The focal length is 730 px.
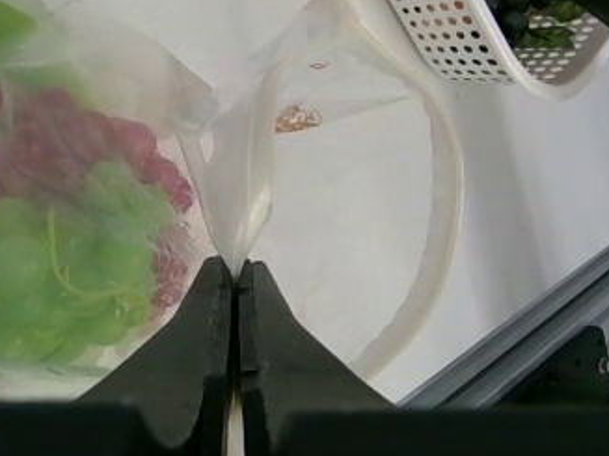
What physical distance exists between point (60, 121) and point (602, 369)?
0.56 metres

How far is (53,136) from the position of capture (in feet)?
0.92

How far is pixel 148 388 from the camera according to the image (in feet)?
0.27

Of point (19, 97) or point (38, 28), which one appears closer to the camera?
point (19, 97)

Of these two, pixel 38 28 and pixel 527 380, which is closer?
pixel 38 28

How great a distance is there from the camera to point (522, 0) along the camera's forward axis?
524 millimetres

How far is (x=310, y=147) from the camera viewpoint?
46.7cm

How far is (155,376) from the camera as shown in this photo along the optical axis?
3.37 inches

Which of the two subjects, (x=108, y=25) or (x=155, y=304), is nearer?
(x=155, y=304)

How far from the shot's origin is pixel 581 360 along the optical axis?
656mm

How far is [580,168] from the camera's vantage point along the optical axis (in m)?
0.68

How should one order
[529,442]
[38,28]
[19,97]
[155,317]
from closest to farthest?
[529,442]
[155,317]
[19,97]
[38,28]

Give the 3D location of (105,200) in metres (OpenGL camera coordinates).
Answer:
(-0.075, 0.010, -0.268)

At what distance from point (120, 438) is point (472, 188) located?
562 millimetres

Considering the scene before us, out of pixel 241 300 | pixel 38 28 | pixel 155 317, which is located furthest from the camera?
pixel 38 28

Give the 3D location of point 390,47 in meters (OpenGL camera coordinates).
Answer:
(0.060, 0.127, -0.510)

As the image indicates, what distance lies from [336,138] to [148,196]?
22.9cm

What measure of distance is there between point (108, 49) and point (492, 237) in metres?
0.35

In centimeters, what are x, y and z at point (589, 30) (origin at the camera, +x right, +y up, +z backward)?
(21.6, 15.0, -55.8)

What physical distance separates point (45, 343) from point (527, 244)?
46.5 cm

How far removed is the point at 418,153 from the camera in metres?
0.54

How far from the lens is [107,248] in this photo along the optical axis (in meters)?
0.26

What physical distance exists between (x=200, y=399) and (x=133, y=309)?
0.19 m
